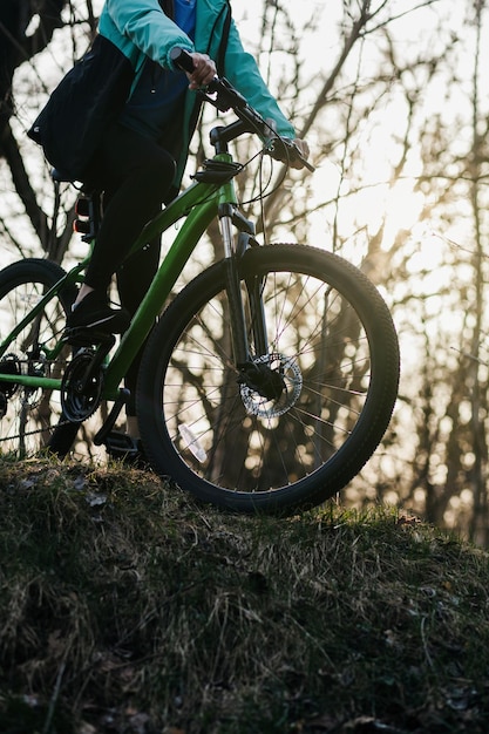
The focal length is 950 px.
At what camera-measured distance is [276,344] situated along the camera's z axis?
11.5 feet

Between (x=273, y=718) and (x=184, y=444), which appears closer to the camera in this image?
(x=273, y=718)

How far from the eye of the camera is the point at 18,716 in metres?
2.24

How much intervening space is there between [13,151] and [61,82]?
218 inches

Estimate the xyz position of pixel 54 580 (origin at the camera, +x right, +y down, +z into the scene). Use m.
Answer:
(-0.55, 0.62, 2.77)

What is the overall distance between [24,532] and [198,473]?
84 cm

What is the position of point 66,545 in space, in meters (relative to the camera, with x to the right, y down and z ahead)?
(-0.56, 0.56, 2.99)

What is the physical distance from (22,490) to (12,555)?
423 mm

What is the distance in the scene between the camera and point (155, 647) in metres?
2.61

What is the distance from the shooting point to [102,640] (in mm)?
2631

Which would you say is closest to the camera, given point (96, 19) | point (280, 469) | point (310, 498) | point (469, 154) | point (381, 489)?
point (310, 498)

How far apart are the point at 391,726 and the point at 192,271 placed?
11.1 meters

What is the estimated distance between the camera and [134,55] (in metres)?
3.55

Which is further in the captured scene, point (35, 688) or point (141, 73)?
point (141, 73)

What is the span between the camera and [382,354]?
3184mm

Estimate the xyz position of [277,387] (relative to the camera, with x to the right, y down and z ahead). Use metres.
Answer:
(0.12, 0.07, 3.36)

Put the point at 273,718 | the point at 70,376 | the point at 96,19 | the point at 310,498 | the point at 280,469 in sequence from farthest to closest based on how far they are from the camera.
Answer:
1. the point at 280,469
2. the point at 96,19
3. the point at 70,376
4. the point at 310,498
5. the point at 273,718

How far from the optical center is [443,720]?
2.39 m

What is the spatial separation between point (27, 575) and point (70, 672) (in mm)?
356

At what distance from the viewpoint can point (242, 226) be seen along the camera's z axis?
360cm

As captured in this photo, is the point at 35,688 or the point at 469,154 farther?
the point at 469,154

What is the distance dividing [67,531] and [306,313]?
2.59 metres

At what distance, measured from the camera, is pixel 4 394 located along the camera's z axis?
4543mm
